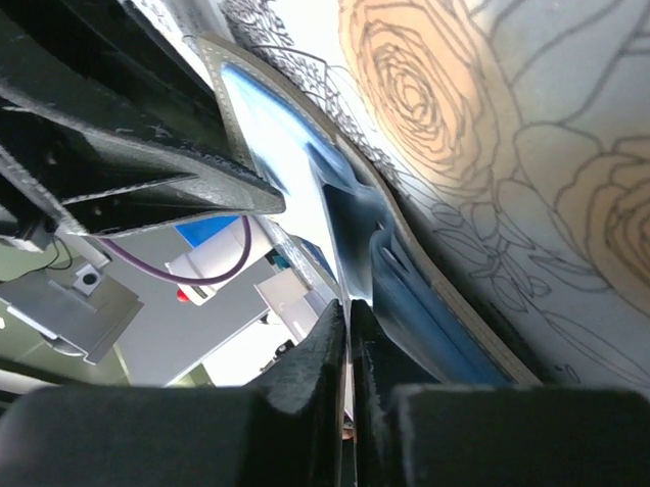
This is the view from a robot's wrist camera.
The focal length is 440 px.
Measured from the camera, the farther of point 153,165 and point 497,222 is point 153,165.
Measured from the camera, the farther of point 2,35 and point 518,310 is point 2,35.
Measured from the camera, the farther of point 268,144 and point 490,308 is point 268,144.
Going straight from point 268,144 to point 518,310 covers 9.4 centimetres.
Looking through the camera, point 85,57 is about 15.0 centimetres away.
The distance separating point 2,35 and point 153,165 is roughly 5.4 centimetres.
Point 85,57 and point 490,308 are 14.8 centimetres apart.
